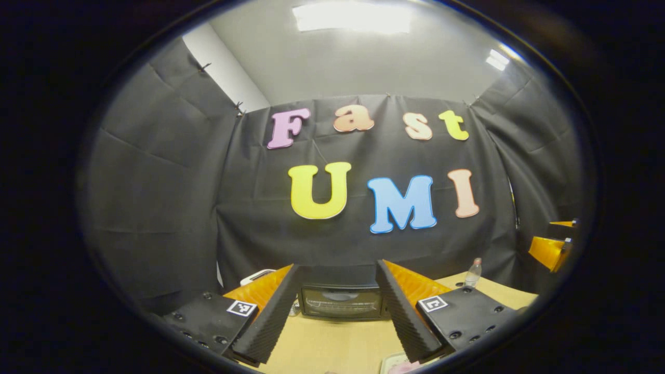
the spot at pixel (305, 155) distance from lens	980 millimetres
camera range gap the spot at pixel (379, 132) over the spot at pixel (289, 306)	871 millimetres
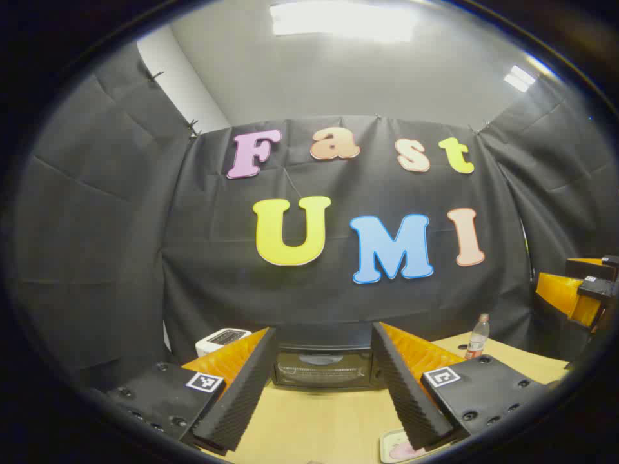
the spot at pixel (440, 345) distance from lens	639 millimetres
